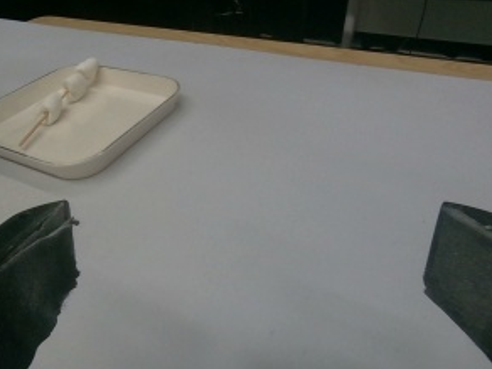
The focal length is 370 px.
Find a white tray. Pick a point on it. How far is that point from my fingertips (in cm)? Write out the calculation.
Where the fingertips would meet: at (240, 216), depth ~ 11.2 cm
White tray: at (74, 147), depth ~ 29.7 cm
Ahead = object depth - fingertip depth = 29.7 - 11.2 = 18.5 cm
Right of the fingertips ~ -12.0 cm
Down from the fingertips ~ -4.5 cm
Straight-line distance = sqrt(ahead**2 + right**2 + down**2) = sqrt(18.5**2 + (-12.0)**2 + (-4.5)**2) = 22.5 cm
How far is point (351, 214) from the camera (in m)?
0.22
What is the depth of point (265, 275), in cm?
19.4
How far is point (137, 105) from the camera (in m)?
0.35
